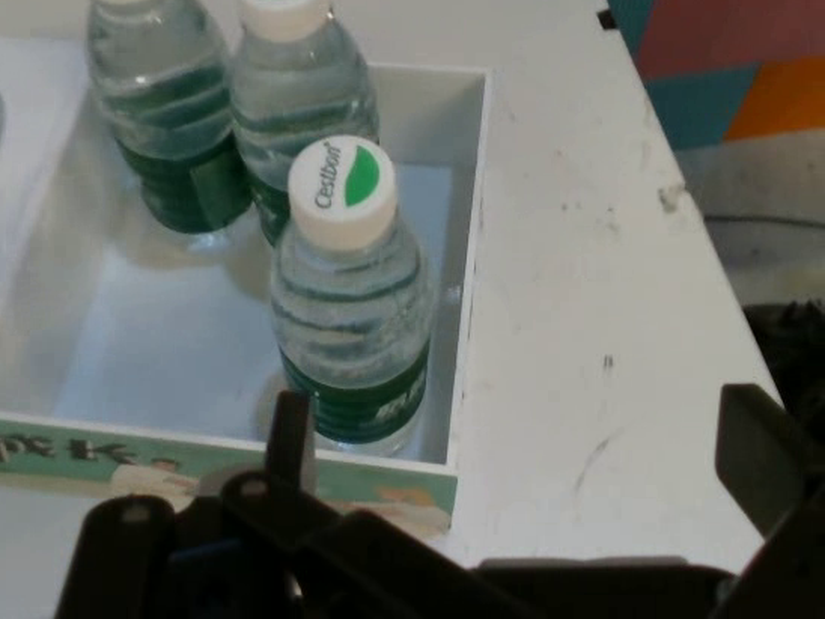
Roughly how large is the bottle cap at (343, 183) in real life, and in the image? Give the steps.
True span ~ 3.5 cm
Edge pixels: (343, 136), (343, 250)
Span in the image = 250 - 136 = 114 px
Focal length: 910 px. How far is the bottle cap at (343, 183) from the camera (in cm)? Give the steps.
Depth = focal length * true span / span in the image = 910 * 3.5 / 114 = 27.9 cm
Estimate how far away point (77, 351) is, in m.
0.457
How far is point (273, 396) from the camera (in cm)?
43.8
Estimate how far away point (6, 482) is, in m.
0.430
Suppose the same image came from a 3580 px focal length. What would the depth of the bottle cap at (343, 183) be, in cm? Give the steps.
Depth = focal length * true span / span in the image = 3580 * 3.5 / 114 = 109.9 cm
